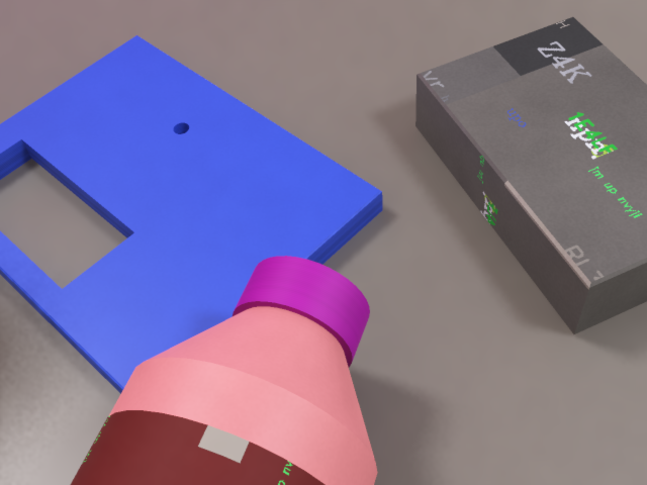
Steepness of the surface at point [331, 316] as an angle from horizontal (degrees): 41
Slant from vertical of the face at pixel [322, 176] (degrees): 90
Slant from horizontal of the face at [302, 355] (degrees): 42
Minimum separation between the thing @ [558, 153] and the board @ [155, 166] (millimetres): 25
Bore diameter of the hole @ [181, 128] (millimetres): 5
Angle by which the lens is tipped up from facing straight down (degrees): 38
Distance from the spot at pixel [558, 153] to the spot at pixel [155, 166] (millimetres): 121
